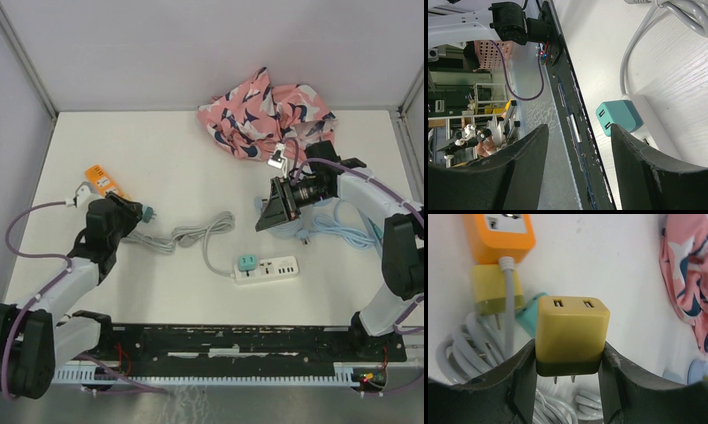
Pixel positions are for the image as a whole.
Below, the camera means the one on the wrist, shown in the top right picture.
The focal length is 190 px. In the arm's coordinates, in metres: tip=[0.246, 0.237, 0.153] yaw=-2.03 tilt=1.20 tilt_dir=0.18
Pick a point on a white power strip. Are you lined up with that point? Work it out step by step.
White power strip: at (654, 131)
Going straight down, the gripper lands at: (679, 116)
Gap right in the picture ≈ -0.020 m
Gap up in the picture ≈ -0.020 m
Picture right, in the arm's axes = (cos(yaw), sin(yaw)) = (cos(-2.03), sin(-2.03)) = (-0.443, -0.896)
Picture up, in the arm's axes = (-sin(yaw), cos(yaw)) = (0.896, -0.443)
Move = gap right × picture right + gap up × picture up = -0.020 × (-0.443, -0.896) + (-0.020) × (0.896, -0.443) = (-0.009, 0.027) m
Goal = tip + move = (0.246, 0.237) + (-0.009, 0.027) = (0.237, 0.264) m
Length of the move = √((-0.009)² + 0.027²) = 0.028 m
Lined up (within 0.02 m)? 0.028 ≥ 0.02, so no
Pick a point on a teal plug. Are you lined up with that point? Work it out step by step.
Teal plug: at (617, 115)
Going straight down, the gripper lands at: (679, 116)
Gap right in the picture ≈ -0.040 m
Gap up in the picture ≈ 0.002 m
Picture right, in the arm's axes = (cos(yaw), sin(yaw)) = (cos(-2.03), sin(-2.03)) = (-0.443, -0.896)
Picture up, in the arm's axes = (-sin(yaw), cos(yaw)) = (0.896, -0.443)
Move = gap right × picture right + gap up × picture up = -0.040 × (-0.443, -0.896) + 0.002 × (0.896, -0.443) = (0.020, 0.035) m
Goal = tip + move = (0.246, 0.237) + (0.020, 0.035) = (0.266, 0.272) m
Length of the move = √(0.020² + 0.035²) = 0.040 m
Lined up (within 0.02 m)? 0.040 ≥ 0.02, so no
